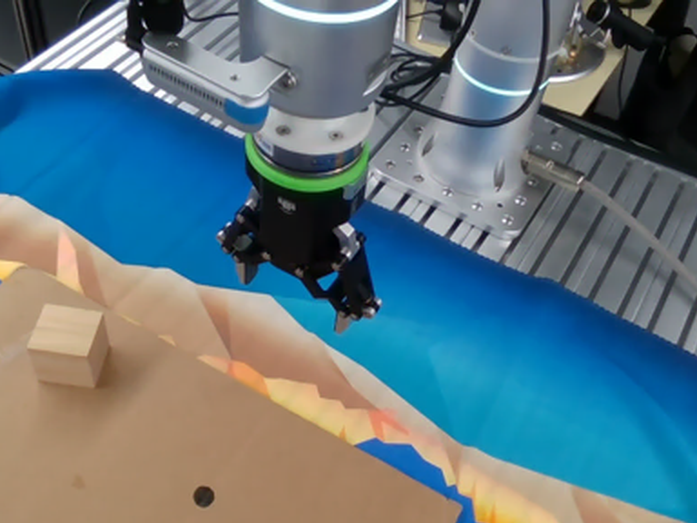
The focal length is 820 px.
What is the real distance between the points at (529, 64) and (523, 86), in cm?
3.1
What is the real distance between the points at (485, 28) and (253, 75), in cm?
53.4
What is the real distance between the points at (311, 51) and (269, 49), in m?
0.028
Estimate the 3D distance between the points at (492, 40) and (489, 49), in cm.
1.3
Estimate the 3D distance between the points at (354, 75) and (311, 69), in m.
0.028
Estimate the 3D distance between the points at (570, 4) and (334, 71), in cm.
55.8
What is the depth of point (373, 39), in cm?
49.2
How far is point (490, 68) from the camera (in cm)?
99.7
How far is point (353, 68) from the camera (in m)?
0.500
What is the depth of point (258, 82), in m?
0.520
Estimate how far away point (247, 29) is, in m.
0.501
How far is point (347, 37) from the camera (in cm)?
48.6
